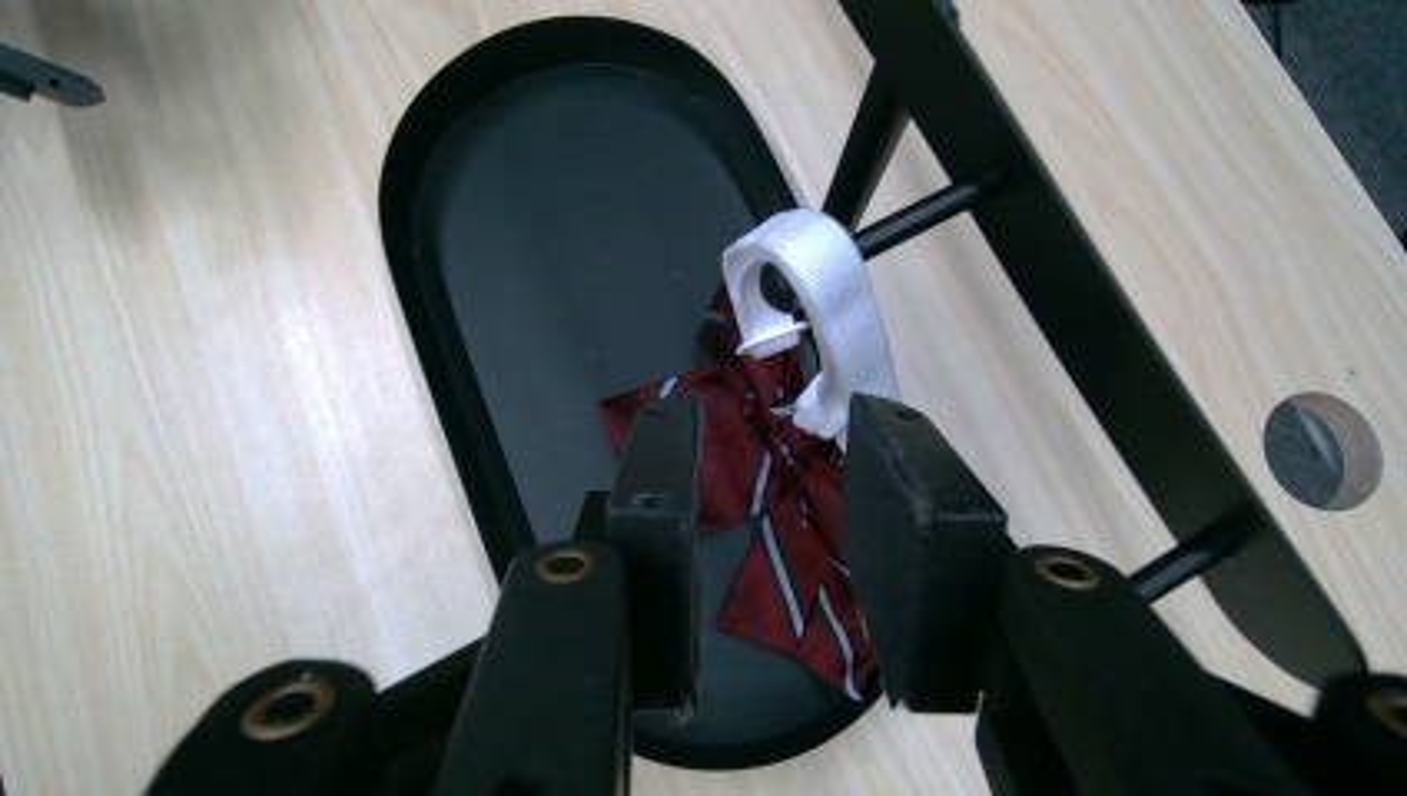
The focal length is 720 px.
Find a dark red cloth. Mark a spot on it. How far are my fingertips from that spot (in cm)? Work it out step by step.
Where the fingertips would meet: at (759, 439), depth: about 11.2 cm
Dark red cloth: at (768, 469), depth: about 27.9 cm
Ahead = object depth - fingertip depth = 27.9 - 11.2 = 16.7 cm
Right of the fingertips: about 1.7 cm
Down from the fingertips: about 2.1 cm
Distance = sqrt(ahead^2 + right^2 + down^2) = sqrt(16.7^2 + 1.7^2 + 2.1^2) = 16.9 cm
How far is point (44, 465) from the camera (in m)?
0.28
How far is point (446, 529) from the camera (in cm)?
28.1
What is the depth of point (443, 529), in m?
0.28
